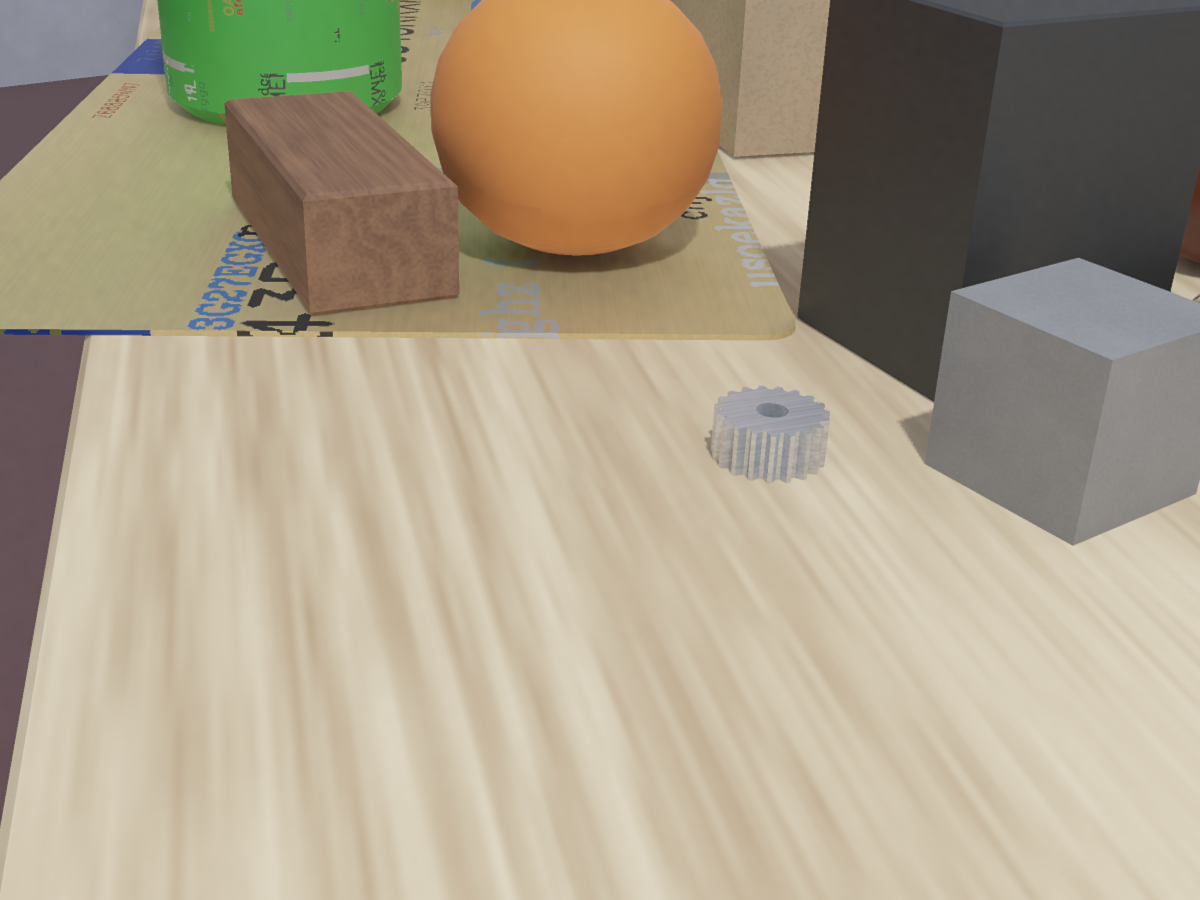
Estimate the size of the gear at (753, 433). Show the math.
Actual size ≈ 2.4 cm
Endpoints: (712, 430), (826, 439)
Apparent size = √((826 − 712)² + (439 − 430)²) = 114 px
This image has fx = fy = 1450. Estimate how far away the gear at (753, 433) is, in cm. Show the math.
Depth = focal length × actual size / apparent size = 1450 × 2.4 / 114 = 30.5 cm
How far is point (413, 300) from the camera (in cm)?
37.6
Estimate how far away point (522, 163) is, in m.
0.37
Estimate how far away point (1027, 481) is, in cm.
28.7
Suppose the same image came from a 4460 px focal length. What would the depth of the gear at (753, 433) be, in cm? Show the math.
Depth = focal length × actual size / apparent size = 4460 × 2.4 / 114 = 93.9 cm
